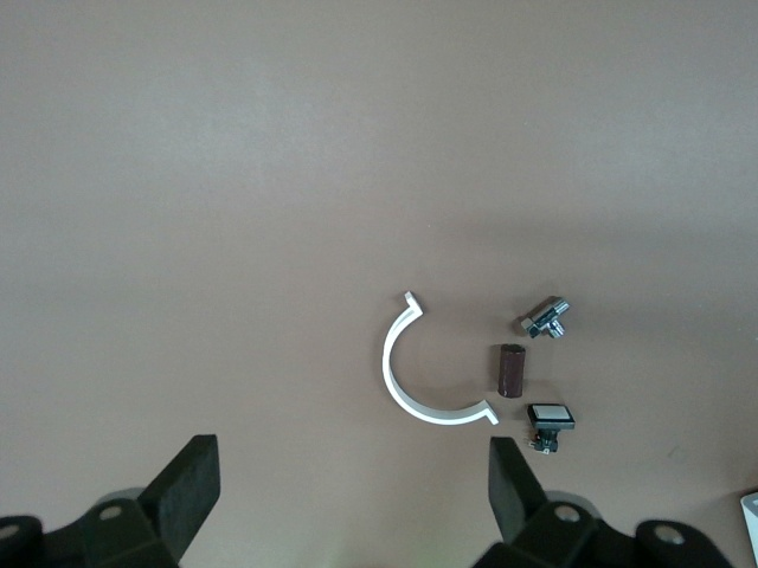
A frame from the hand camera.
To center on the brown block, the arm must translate right.
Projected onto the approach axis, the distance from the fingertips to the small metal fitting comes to 14.9 in.
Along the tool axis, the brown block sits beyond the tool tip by 15.2 in.
